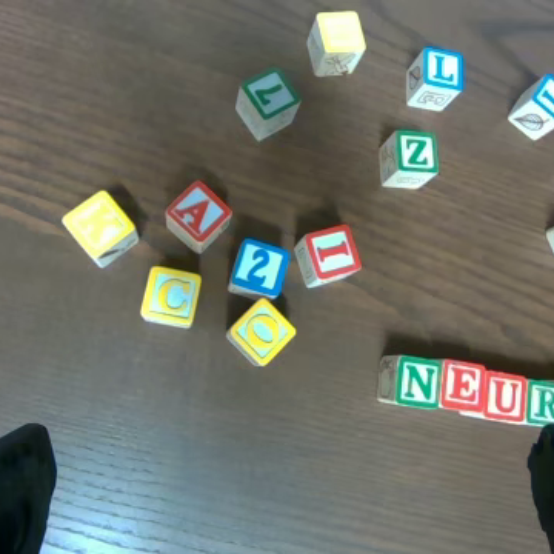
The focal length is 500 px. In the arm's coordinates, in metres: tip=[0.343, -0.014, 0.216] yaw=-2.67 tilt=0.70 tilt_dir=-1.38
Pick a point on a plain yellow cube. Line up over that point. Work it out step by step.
Plain yellow cube: pixel (170, 300)
Going straight down, the gripper lands at: (203, 405)
Gap right in the image ≈ -0.023 m
Gap up in the image ≈ 0.059 m
Image right, in the arm's axes = (cos(yaw), sin(yaw)) = (cos(-2.67), sin(-2.67)) = (-0.891, -0.454)
Image up, in the arm's axes = (-sin(yaw), cos(yaw)) = (0.454, -0.891)
Move = gap right * image right + gap up * image up = -0.023 * (-0.891, -0.454) + 0.059 * (0.454, -0.891) = (0.047, -0.042) m
Goal = tip + move = (0.343, -0.014) + (0.047, -0.042) = (0.390, -0.056) m
Length of the move = sqrt(0.047^2 + (-0.042)^2) = 0.063 m
Lined up before the move (within 0.02 m)? 0.063 >= 0.02, so no
